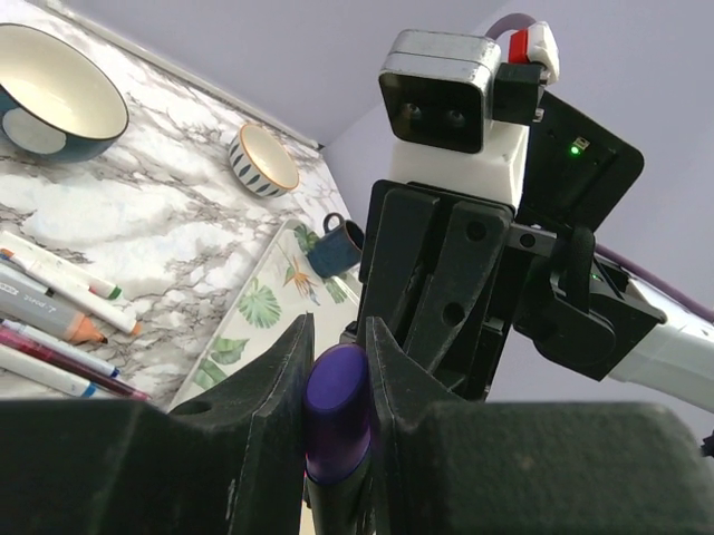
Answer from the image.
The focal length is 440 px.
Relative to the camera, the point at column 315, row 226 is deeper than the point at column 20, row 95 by 37.0 cm.
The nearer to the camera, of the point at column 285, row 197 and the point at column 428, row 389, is the point at column 428, row 389.
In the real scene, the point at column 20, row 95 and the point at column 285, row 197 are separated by 38.1 cm, point to point.
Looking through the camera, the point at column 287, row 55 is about 73.2 cm away.
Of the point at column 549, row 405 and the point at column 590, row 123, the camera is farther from the point at column 590, row 123.
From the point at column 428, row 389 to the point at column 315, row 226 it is 67.8 cm.
